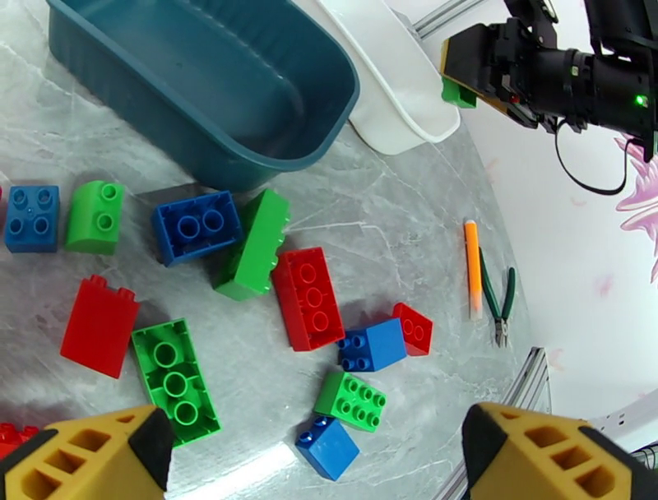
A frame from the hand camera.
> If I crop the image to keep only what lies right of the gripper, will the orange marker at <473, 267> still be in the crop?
yes
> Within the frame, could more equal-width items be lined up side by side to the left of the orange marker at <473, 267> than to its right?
yes
